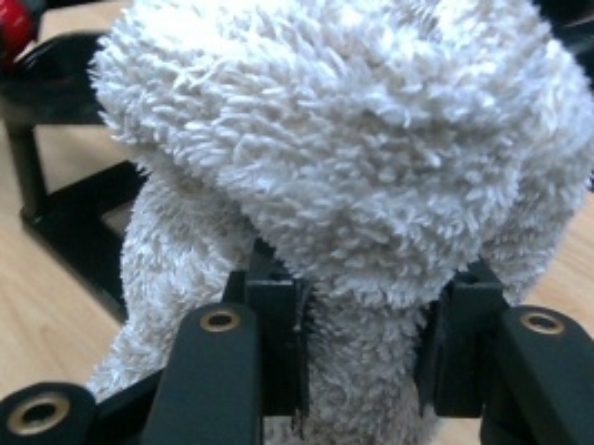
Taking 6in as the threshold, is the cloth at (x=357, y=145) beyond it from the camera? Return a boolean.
false
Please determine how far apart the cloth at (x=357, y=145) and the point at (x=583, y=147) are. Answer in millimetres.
52mm
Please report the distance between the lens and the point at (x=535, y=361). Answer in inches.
2.4in
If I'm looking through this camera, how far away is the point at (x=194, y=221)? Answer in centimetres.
9.9cm
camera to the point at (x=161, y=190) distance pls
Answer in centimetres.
10.4cm
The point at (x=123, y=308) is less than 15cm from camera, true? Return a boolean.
false
